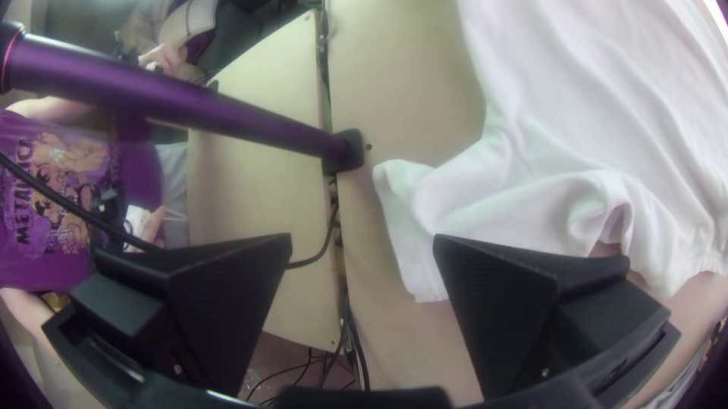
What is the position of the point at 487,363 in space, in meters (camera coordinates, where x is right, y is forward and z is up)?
(0.042, 0.064, -0.065)

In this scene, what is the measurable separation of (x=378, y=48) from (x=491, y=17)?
14.2cm

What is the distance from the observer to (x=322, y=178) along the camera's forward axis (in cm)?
30.9

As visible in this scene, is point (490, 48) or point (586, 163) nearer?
point (586, 163)

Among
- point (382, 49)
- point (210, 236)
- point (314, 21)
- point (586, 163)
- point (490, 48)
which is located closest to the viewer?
point (586, 163)

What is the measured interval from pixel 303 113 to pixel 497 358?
332 mm

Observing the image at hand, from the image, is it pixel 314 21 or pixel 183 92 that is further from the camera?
pixel 314 21

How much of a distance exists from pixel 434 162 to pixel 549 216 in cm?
12.5

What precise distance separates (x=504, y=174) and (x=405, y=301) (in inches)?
6.31

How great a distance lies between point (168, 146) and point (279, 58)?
15.16 inches

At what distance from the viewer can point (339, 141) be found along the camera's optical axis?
268 millimetres

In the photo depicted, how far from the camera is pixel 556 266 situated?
0.05 m

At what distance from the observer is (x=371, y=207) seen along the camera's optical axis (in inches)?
10.82

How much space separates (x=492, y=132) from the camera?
0.22 m

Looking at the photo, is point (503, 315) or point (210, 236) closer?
point (503, 315)

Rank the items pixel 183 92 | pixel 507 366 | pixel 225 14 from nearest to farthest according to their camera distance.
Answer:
1. pixel 507 366
2. pixel 183 92
3. pixel 225 14

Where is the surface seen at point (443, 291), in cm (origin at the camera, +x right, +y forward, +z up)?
(7.1, 21.2, -10.7)

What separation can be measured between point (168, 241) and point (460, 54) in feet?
2.14

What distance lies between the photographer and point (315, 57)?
337 mm

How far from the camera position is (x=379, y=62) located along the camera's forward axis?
28.8 cm

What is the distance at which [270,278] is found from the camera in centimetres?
8.9

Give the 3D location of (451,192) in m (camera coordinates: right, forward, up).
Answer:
(0.069, 0.201, -0.015)

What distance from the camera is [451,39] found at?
0.25 meters
